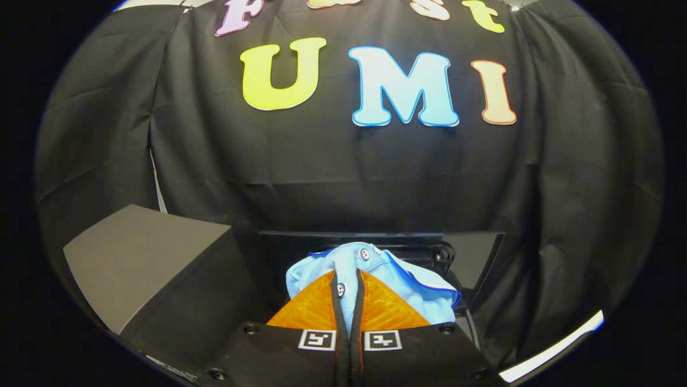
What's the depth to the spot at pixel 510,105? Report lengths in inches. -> About 21.8 inches.
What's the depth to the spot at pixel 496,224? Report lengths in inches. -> About 27.4 inches.
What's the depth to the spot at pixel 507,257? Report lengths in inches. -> About 28.7 inches.
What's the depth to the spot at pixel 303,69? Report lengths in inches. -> About 24.7 inches.
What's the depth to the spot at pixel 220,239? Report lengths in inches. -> About 10.9 inches.
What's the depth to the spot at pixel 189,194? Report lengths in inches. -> About 29.3 inches.
